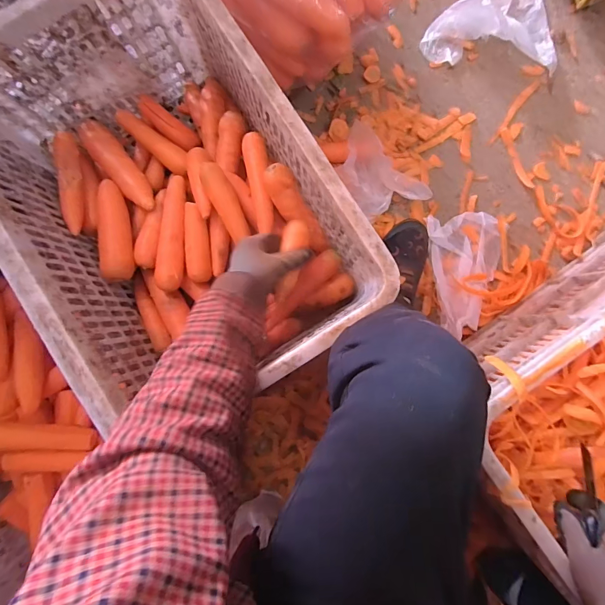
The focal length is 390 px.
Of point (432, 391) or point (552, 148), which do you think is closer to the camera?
point (432, 391)

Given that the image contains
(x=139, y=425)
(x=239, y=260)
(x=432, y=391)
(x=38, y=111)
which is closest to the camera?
(x=432, y=391)

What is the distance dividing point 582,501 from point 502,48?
2.455 feet

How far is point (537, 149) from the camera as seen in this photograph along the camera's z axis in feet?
2.27

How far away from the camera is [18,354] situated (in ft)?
1.91

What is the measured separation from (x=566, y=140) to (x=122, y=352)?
0.82 meters

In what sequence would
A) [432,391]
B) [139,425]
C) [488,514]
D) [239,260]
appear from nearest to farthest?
[432,391] < [139,425] < [239,260] < [488,514]

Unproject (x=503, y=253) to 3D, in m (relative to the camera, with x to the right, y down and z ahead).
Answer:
(0.366, -0.091, 0.691)

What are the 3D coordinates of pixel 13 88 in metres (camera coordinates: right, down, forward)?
(-0.385, -0.288, 0.516)

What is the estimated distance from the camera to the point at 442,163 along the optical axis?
27.34 inches

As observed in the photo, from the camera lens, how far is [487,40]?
0.69 m

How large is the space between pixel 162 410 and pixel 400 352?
214 mm

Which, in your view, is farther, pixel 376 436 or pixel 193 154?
pixel 193 154

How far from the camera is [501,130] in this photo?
689 millimetres

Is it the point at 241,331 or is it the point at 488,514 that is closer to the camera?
the point at 241,331

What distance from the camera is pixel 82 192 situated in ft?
1.95

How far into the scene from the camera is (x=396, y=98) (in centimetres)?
70.1

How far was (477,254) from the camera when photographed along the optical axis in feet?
2.22

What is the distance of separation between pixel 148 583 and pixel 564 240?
30.30 inches

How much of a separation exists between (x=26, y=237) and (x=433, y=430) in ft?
1.58

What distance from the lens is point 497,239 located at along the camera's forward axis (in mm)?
681

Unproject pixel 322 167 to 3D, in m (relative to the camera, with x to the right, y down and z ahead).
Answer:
(0.023, -0.153, 0.430)

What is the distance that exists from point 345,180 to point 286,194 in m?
0.15
